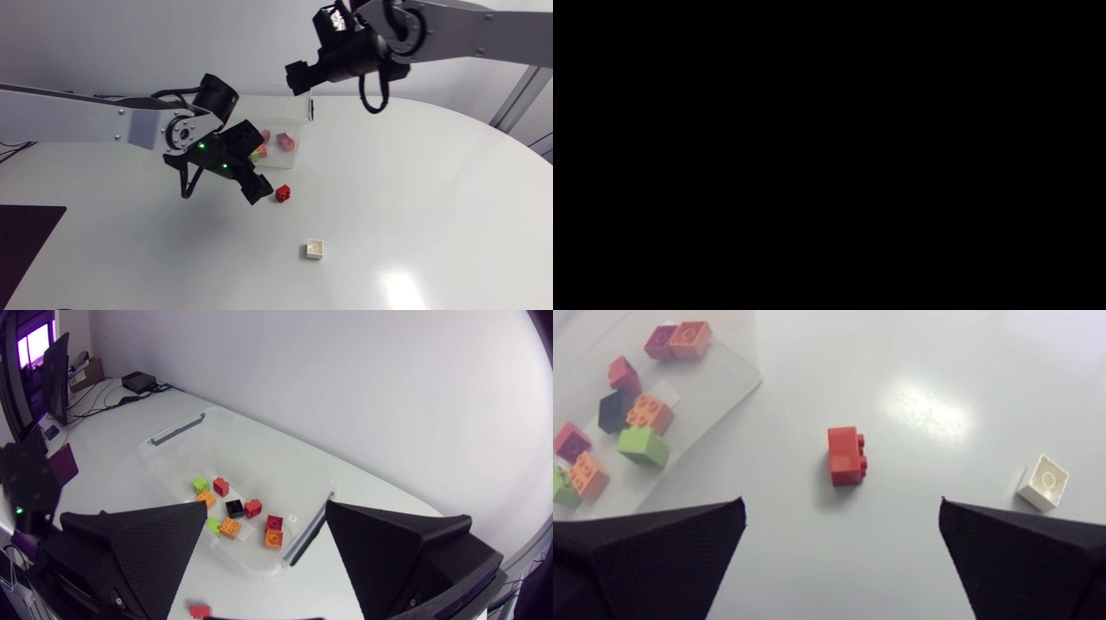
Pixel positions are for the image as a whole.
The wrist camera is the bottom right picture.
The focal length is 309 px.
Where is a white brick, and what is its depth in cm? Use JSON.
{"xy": [1042, 483], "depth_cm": 19.3}
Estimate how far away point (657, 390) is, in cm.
16.3
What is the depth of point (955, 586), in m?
0.183
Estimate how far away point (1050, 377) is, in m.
0.262
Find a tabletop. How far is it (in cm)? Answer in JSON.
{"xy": [965, 317], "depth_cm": 29.7}
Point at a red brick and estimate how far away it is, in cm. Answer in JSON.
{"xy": [846, 457], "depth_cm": 19.5}
